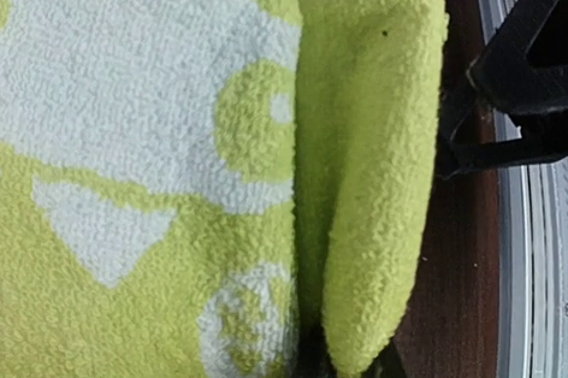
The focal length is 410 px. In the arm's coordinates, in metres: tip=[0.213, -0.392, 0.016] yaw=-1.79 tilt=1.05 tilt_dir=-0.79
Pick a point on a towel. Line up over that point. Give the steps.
Towel: pixel (193, 148)
Spot straight below the gripper: (311, 338)
Offset right in the picture ≈ -0.044 m
Offset up in the picture ≈ 0.042 m
Picture right, in the arm's axes = (cos(yaw), sin(yaw)) = (cos(-1.79), sin(-1.79)) = (-0.217, -0.976)
Picture up, in the arm's axes = (-sin(yaw), cos(yaw)) = (0.976, -0.217)
Move = offset right × picture right + offset up × picture up = -0.044 × (-0.217, -0.976) + 0.042 × (0.976, -0.217) = (0.051, 0.034) m
Target = tip + move = (0.213, -0.392) + (0.051, 0.034) = (0.264, -0.358) m
Length of the move = √(0.051² + 0.034²) = 0.061 m
Lined up to begin with (within 0.02 m)? 0.061 ≥ 0.02, so no
